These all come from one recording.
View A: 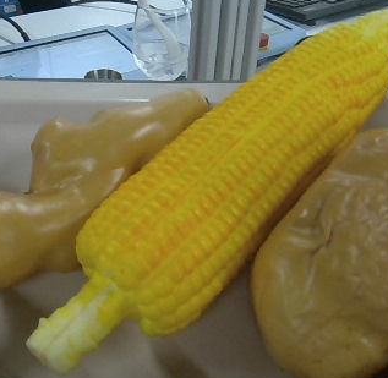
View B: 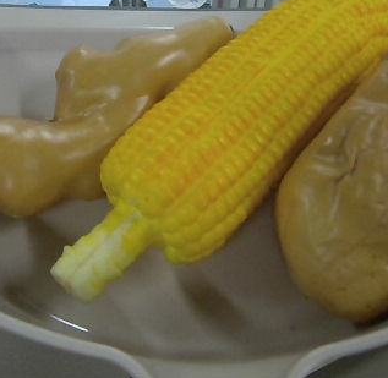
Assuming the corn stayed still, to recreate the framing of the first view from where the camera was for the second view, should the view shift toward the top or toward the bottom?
toward the top
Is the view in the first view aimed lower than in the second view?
no
